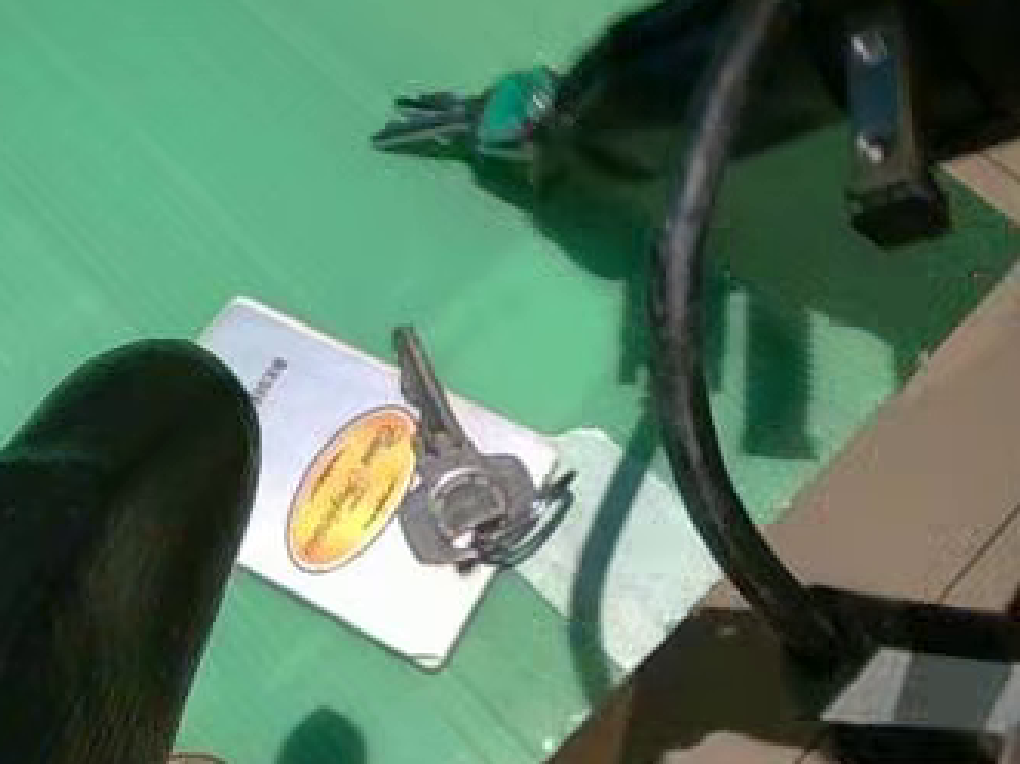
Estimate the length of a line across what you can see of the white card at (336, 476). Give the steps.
Actual span ≈ 4.9 cm
Edge pixels: (275, 585), (396, 370)
Span in the image = √((396 - 275)² + (585 - 370)²) = 247 px
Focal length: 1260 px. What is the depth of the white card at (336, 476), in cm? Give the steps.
Depth = focal length × actual span / span in the image = 1260 × 4.9 / 247 = 25.0 cm
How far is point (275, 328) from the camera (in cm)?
27.0
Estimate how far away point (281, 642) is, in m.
0.24
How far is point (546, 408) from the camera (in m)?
0.26
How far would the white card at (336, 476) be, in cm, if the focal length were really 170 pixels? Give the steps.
Depth = focal length × actual span / span in the image = 170 × 4.9 / 247 = 3.4 cm
